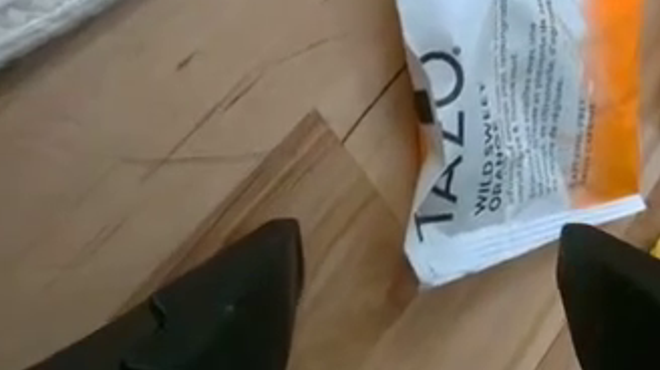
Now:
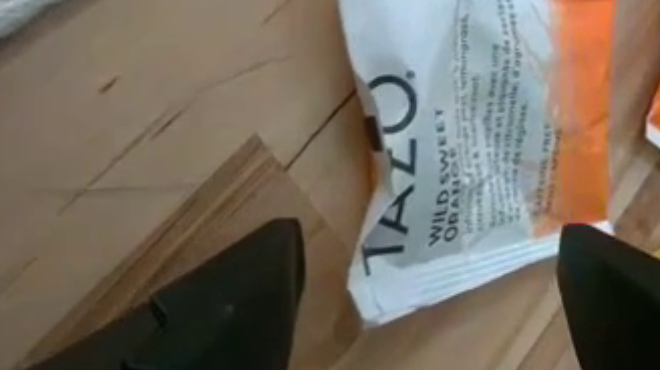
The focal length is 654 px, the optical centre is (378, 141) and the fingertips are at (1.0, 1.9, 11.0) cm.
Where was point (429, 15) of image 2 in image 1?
out of view
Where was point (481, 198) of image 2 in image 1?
[521, 170]
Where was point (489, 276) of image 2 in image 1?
[530, 246]
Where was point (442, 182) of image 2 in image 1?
[487, 153]
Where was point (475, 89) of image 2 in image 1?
[514, 66]
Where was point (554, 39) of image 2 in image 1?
[587, 18]
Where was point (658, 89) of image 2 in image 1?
out of view
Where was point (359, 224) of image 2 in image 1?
[411, 193]
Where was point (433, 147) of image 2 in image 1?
[478, 120]
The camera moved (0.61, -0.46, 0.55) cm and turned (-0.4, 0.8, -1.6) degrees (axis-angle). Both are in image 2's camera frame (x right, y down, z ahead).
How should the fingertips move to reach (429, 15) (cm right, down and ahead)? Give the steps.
In image 1: out of view, so can't triangulate
Depth ≈ 9.7 cm
Right of the camera = (x - centre x) × depth / focal length = (429 - 378) × 9.7 / 654 = 0.8 cm
Down from the camera = (y - centre y) × depth / focal length = (15 - 141) × 9.7 / 654 = -1.9 cm
Offset = (right, down, depth) - fingertips = (0.8, -1.9, 9.7) - (1.0, 1.9, 11.0) = (-0.2, -3.8, -1.3) cm
Would the fingertips close on that exact spot? no
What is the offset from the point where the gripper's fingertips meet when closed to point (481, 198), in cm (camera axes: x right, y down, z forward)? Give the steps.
In image 1: (521, 170)
Lens distortion: small
Without the rotation = (521, 170) rotated by (0.4, -0.8, 1.6) degrees = (511, 169)
Shift in x = 511 - 481 = 30 px
Pixels from centre = 511 - 378 = 133 px
Depth = (focal length × move right - pixels from centre × move ahead) / shift = (654 × 0.61 - 133 × 0.55) / 30 = (398.94 - 73.15) / 30 = 325.79 / 30 = 10.9 cm
Right of the camera = (x - centre x) × depth / focal length = (481 - 378) × 10.9 / 654 = 1.7 cm
Down from the camera = (y - centre y) × depth / focal length = (198 - 141) × 10.9 / 654 = 1.0 cm
Offset = (right, down, depth) - fingertips = (1.7, 1.0, 10.9) - (1.0, 1.9, 11.0) = (0.7, -0.9, -0.1) cm
Would the fingertips close on that exact spot? yes
